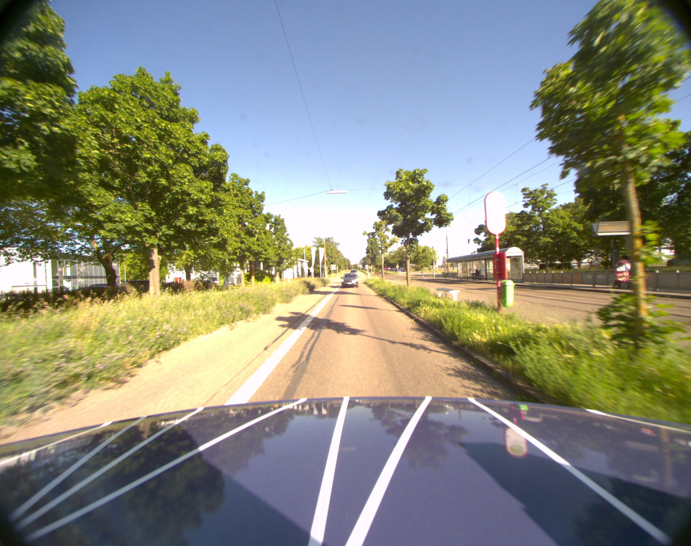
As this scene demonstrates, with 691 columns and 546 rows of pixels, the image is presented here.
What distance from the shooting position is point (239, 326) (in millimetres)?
7660

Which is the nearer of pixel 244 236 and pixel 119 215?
pixel 119 215

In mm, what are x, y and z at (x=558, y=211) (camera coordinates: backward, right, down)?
(-35290, 30804, -9392)

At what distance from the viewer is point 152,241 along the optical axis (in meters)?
12.4

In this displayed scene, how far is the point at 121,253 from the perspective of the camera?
90.6 ft

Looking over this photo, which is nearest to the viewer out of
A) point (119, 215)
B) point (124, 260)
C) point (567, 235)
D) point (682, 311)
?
point (682, 311)

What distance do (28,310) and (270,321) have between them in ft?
65.0

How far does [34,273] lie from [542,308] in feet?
214

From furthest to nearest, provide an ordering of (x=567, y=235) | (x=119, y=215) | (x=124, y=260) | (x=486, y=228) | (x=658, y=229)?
(x=567, y=235) > (x=124, y=260) > (x=658, y=229) > (x=119, y=215) > (x=486, y=228)

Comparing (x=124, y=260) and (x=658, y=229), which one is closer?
(x=658, y=229)

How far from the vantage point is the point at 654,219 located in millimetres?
20654

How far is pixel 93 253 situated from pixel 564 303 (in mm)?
35292

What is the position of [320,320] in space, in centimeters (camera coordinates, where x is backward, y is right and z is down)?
(-873, -95, 159)

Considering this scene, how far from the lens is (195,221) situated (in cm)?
1371

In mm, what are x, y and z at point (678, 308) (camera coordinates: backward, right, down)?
(-8104, 11084, 1080)

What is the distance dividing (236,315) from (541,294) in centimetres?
1507

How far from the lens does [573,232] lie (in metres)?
33.3

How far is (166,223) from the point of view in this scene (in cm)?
1421

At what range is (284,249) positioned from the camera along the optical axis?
37802 millimetres

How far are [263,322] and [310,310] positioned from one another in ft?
8.62

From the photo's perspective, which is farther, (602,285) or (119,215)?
(602,285)

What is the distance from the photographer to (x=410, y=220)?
12.8m

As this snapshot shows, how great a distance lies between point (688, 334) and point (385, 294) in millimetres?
10939
